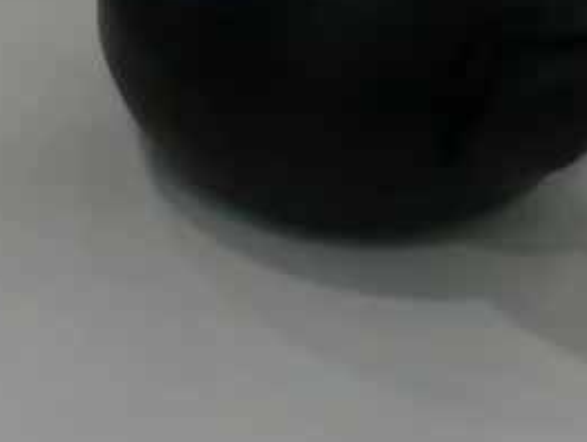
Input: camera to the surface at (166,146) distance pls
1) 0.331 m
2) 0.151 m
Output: 1
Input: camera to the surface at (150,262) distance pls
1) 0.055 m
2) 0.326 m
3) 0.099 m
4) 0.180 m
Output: 2
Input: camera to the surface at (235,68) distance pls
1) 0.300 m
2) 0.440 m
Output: 1
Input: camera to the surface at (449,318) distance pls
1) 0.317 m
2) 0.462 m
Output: 1
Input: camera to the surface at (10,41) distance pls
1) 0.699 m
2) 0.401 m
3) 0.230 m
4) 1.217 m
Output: 2
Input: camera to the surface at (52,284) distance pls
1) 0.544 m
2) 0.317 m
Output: 2
